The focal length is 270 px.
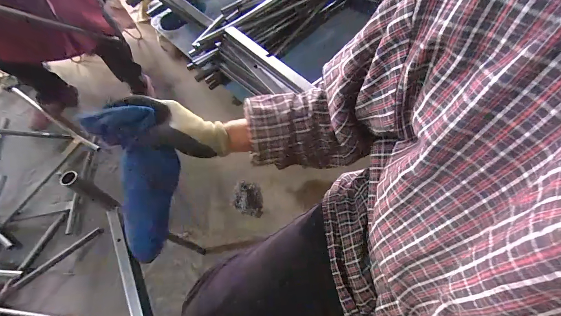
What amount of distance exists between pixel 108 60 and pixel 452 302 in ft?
4.284

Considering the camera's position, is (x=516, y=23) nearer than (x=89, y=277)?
Yes

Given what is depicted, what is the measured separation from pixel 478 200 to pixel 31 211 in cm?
136.6

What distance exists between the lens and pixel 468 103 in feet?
0.599

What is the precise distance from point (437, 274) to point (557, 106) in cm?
17.1

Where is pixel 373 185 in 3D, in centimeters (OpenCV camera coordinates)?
(12.6, 3.8, 36.8)

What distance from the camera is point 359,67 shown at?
291mm

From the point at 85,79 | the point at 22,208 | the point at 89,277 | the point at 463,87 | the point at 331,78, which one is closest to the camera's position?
the point at 463,87

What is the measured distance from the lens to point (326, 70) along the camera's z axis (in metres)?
0.358

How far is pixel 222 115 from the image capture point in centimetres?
147.6

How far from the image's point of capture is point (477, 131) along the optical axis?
0.189 m

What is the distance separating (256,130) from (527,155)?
29.3 centimetres

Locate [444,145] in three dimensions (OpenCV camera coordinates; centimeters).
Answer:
(12.5, -0.9, 20.5)

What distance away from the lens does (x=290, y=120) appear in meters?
0.399

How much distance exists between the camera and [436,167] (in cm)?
22.0

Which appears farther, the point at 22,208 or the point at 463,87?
the point at 22,208

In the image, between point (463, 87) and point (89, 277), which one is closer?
point (463, 87)

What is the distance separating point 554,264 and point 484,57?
0.129 meters

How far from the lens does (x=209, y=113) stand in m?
1.461

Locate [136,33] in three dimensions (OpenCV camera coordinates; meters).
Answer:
(-0.807, -0.701, 1.514)

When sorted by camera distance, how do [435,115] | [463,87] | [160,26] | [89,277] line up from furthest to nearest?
1. [160,26]
2. [89,277]
3. [435,115]
4. [463,87]

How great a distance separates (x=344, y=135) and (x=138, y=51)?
1.591m

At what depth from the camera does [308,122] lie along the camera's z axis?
0.402m
